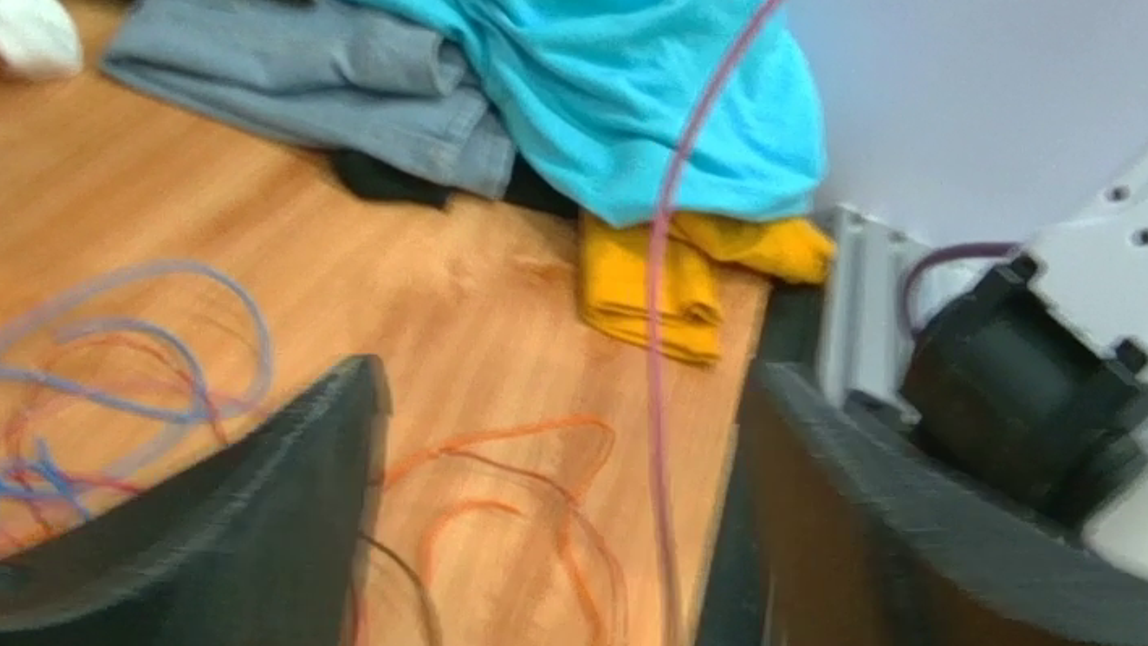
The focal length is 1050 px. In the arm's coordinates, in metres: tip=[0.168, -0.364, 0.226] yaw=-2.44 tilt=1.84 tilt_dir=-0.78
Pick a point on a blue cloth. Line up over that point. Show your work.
Blue cloth: at (591, 41)
Going straight down, the gripper lands: below the image
Offset right in the image ≈ 0.049 m
Offset up in the image ≈ 0.428 m
Image right, in the arm's axes = (cos(yaw), sin(yaw)) = (cos(-2.44), sin(-2.44)) = (-0.764, -0.645)
Image up, in the arm's axes = (-sin(yaw), cos(yaw)) = (0.645, -0.764)
Move = offset right * image right + offset up * image up = 0.049 * (-0.764, -0.645) + 0.428 * (0.645, -0.764) = (0.239, -0.359) m
Target = tip + move = (0.168, -0.364) + (0.239, -0.359) = (0.407, -0.723) m
Distance to move = sqrt(0.239^2 + (-0.359)^2) = 0.431 m
Lined up before the move (within 0.02 m)? 0.431 >= 0.02, so no
